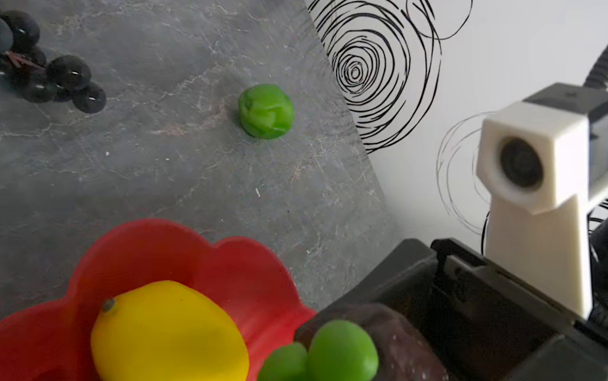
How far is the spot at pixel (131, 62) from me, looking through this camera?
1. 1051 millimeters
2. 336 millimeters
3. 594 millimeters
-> 2
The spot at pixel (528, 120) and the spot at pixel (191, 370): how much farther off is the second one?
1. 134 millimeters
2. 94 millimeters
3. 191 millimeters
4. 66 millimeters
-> 4
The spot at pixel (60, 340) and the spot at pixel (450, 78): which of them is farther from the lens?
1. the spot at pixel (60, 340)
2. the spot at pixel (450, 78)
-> 2
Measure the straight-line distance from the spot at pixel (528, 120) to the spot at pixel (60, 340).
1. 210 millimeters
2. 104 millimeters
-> 1
